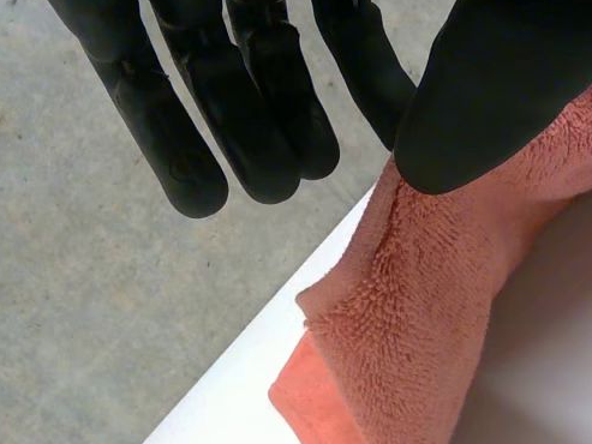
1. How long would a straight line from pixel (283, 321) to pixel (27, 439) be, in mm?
353 millimetres.
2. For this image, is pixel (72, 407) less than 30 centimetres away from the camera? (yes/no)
No.
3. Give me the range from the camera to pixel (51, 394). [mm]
613 millimetres.
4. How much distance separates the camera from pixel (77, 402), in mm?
622 millimetres.
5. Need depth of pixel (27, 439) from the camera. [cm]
60.9 centimetres.
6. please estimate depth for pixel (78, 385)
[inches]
24.4 inches.
